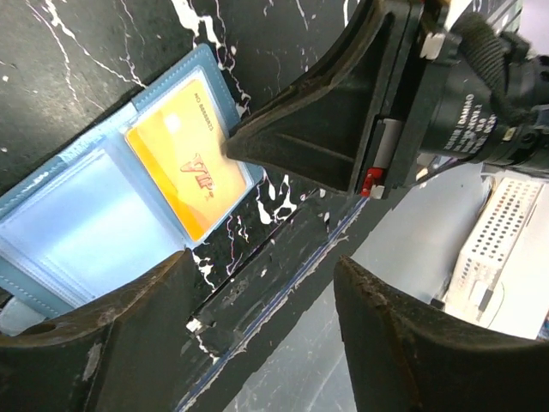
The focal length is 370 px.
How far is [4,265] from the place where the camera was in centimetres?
16.5

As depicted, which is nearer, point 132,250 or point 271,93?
point 132,250

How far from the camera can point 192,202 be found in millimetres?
230

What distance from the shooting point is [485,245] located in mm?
765

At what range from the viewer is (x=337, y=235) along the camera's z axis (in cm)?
39.4

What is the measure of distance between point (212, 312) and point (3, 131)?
0.189m

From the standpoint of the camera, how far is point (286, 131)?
0.688ft

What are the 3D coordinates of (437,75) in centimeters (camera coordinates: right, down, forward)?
(6.8, -5.5, 15.7)

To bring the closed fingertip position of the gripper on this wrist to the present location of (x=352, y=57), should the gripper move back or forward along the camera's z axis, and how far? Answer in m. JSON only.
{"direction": "forward", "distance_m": 0.019}

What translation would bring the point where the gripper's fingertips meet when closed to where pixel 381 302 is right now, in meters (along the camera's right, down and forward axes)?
(0.031, 0.004, -0.060)

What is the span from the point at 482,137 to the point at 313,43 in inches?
5.85

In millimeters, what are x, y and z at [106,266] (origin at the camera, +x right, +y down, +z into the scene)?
(-91, 33, 198)

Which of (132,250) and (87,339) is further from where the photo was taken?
(132,250)

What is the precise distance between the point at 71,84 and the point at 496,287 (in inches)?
32.53

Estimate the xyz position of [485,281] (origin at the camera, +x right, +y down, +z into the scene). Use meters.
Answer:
(0.433, 0.156, 0.764)

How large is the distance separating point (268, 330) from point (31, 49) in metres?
0.289

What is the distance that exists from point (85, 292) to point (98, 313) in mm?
129

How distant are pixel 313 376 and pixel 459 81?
403 mm

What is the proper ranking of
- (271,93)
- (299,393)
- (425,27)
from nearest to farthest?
(425,27) < (271,93) < (299,393)

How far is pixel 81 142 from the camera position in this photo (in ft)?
0.572

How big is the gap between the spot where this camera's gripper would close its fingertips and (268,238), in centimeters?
16.3

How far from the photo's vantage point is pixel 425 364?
0.188ft

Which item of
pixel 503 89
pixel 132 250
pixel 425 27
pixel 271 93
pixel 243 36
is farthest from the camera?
pixel 271 93

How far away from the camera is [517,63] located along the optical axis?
0.575 ft

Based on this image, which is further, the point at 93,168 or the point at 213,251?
the point at 213,251

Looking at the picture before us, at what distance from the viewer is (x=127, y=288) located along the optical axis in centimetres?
9.9

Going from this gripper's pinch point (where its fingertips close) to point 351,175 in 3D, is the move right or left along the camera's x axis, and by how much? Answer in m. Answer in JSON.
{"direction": "right", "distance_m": 0.048}
